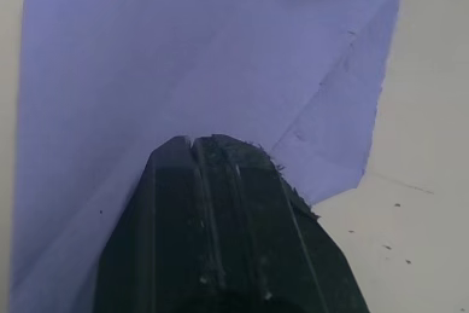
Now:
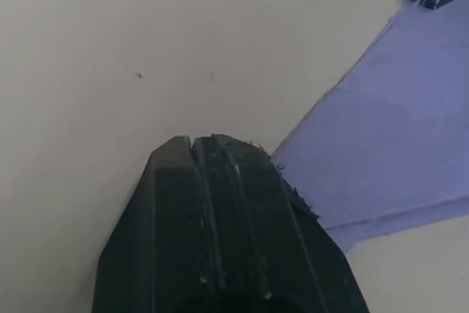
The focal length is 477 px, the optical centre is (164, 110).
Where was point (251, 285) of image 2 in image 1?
on the gripper
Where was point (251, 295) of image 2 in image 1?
on the gripper
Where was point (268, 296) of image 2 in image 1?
on the gripper
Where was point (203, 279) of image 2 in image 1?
on the gripper
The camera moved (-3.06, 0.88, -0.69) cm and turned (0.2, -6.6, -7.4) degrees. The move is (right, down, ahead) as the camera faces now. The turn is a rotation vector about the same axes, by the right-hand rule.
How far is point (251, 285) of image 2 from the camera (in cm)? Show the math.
Same point in image 1: it moves with the camera, so can't triangulate
Estimated depth ≈ 5.7 cm
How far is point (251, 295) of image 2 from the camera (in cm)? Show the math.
Same point in image 1: it moves with the camera, so can't triangulate
Estimated depth ≈ 5.7 cm
